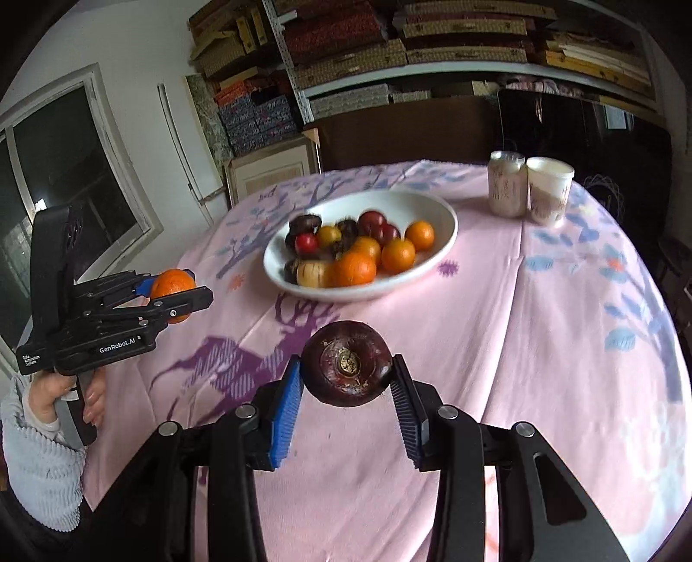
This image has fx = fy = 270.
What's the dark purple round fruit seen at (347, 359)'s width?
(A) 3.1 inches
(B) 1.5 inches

(B) 1.5 inches

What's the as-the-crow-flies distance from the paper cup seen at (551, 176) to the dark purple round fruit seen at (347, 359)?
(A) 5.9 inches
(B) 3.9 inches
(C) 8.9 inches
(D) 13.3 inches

(D) 13.3 inches

